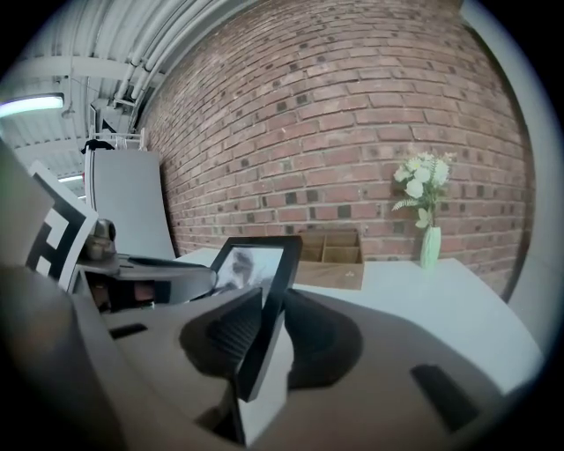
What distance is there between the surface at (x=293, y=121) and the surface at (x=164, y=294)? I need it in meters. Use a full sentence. In the real scene, the surface at (x=293, y=121) and the surface at (x=164, y=294) are separated by 0.540 meters, point to point.
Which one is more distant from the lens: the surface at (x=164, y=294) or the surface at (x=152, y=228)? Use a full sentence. When the surface at (x=164, y=294) and the surface at (x=152, y=228) are compared by camera distance, the farther is the surface at (x=152, y=228).
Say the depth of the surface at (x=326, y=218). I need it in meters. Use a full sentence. The estimated depth of the surface at (x=326, y=218) from the camera is 0.424 meters.
